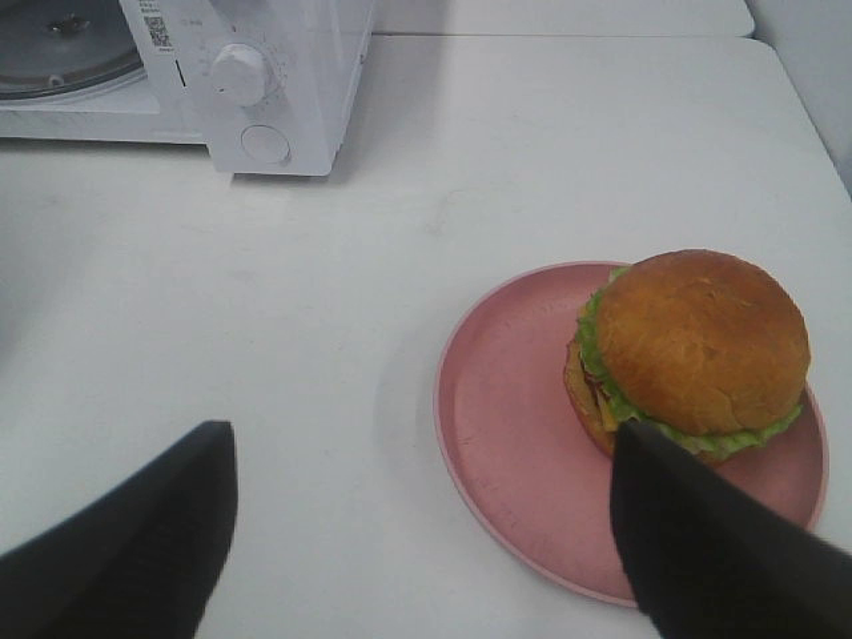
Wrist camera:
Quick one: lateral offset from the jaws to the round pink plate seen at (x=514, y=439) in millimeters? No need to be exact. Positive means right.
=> +56
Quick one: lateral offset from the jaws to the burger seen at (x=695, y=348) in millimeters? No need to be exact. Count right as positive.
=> +131
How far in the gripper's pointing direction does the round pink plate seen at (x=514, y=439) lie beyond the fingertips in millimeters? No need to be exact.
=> 226
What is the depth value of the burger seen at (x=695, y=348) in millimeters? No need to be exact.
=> 315
